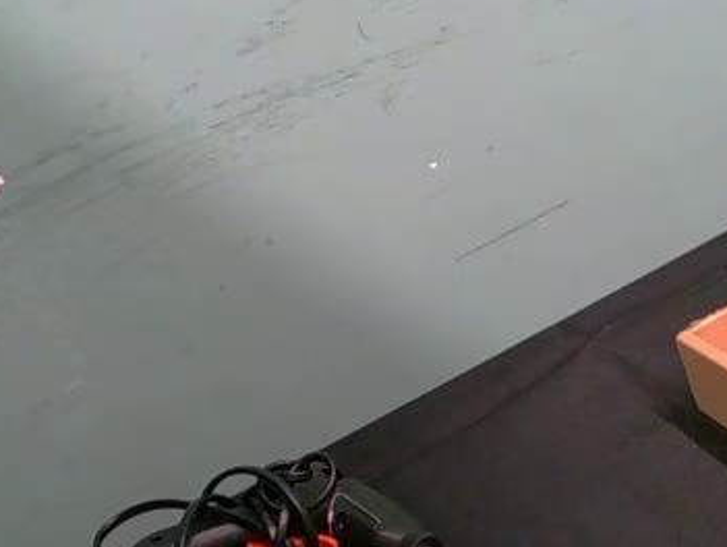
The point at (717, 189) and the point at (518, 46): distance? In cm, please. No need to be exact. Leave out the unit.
26
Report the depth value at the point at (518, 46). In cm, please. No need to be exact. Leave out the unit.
70
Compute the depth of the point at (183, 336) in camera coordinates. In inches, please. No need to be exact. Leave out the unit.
28
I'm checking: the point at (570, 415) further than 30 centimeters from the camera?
yes
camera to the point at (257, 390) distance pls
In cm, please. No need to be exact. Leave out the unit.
73
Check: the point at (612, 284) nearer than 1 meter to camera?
yes
